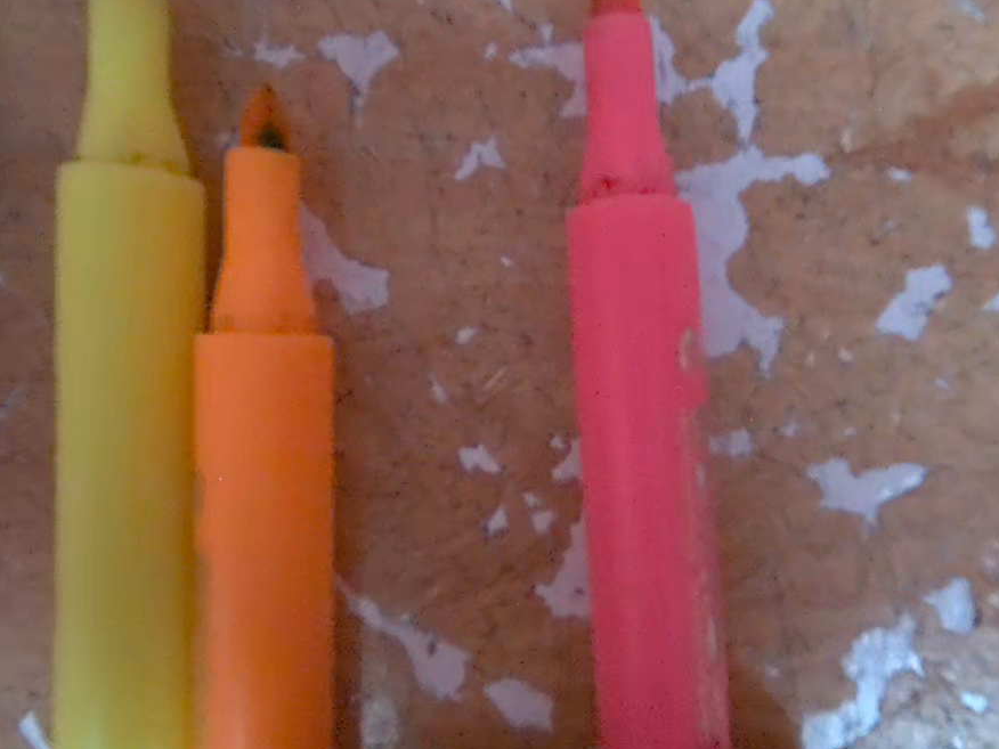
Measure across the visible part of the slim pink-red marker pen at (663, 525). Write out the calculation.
Physical size ≈ 1.5 cm
Edge pixels: (585, 530), (714, 522)
Apparent size = sqrt((714 - 585)^2 + (530 - 522)^2) = 129 px
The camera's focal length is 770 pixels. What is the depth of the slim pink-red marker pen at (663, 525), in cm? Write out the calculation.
Distance = focal length * physical size / apparent size = 770 * 1.5 / 129 = 9.0 cm
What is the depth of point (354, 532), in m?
0.098
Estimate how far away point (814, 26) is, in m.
0.096
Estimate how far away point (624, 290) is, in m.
0.084
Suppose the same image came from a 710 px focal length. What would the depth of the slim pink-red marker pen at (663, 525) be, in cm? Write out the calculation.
Distance = focal length * physical size / apparent size = 710 * 1.5 / 129 = 8.3 cm
